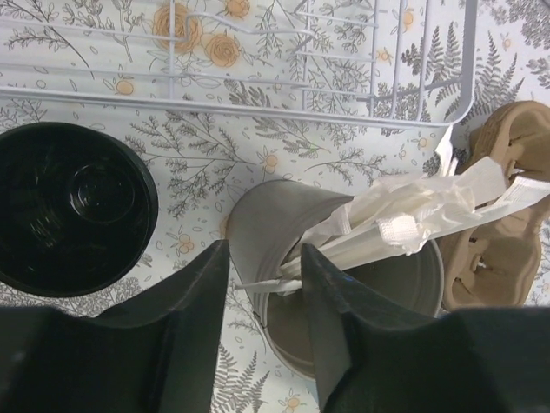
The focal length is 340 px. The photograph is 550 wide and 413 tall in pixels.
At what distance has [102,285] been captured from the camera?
17.5 centimetres

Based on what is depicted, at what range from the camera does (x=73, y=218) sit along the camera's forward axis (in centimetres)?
24.3

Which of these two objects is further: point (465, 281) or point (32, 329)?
point (465, 281)

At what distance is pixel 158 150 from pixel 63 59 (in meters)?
0.099

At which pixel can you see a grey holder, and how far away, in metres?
(397, 283), 0.235 metres

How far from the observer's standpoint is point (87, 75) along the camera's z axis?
0.883ft

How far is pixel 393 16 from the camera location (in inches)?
13.03

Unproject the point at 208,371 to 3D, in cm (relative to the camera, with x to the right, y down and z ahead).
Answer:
(-2.0, 5.0, 10.2)

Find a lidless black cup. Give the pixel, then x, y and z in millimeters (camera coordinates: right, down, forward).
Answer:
(69, 207), at (-151, 1, 246)

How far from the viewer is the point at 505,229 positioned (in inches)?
12.88

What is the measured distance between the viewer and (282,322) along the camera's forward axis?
193mm

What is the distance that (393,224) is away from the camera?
0.357 ft

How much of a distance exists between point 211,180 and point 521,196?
0.238m

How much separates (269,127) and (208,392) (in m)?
0.249

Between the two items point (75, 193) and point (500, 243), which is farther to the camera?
point (500, 243)

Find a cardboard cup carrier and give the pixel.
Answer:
(508, 216)

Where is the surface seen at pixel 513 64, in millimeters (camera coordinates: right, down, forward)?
(260, -154, 375)

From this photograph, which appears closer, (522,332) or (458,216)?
(522,332)

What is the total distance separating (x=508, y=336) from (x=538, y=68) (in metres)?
0.474

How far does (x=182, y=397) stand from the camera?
72 millimetres
